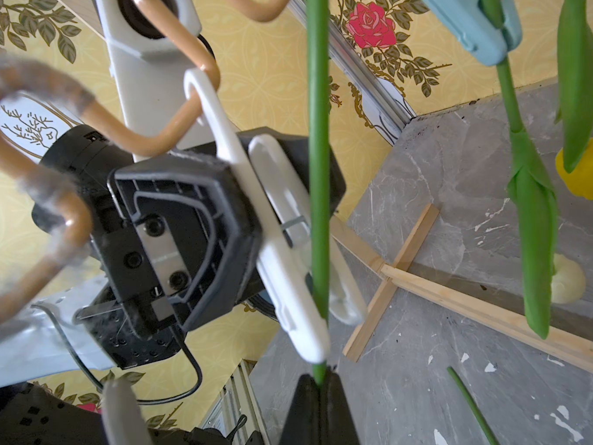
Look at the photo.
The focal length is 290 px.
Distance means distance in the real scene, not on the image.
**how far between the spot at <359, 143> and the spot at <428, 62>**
0.231 m

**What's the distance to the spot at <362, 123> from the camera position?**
0.769 m

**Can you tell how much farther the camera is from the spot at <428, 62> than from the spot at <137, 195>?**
0.503 m

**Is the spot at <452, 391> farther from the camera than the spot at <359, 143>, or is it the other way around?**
The spot at <359, 143>

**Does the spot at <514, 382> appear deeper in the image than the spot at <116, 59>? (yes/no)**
Yes

